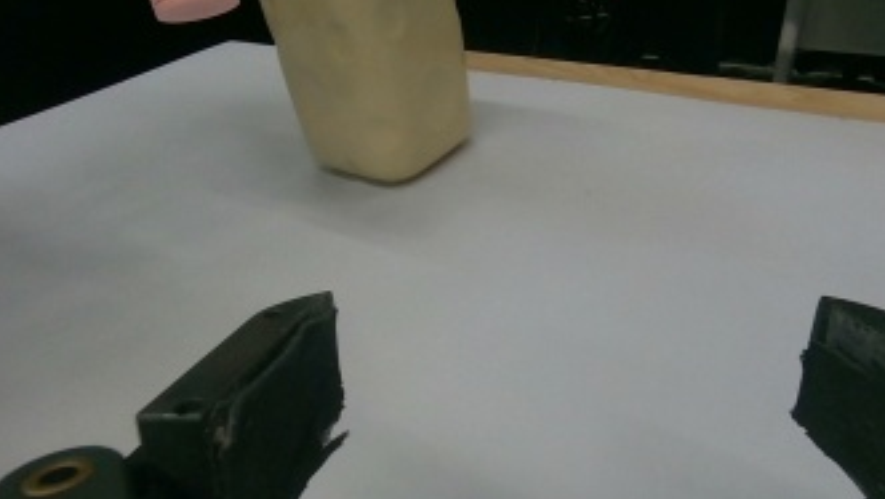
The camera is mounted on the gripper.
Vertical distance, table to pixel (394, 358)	0 millimeters
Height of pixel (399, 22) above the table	87 millimeters
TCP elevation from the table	83 millimeters
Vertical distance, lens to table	160 millimeters
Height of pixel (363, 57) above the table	76 millimeters
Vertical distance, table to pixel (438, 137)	19 millimeters
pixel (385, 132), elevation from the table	36 millimeters
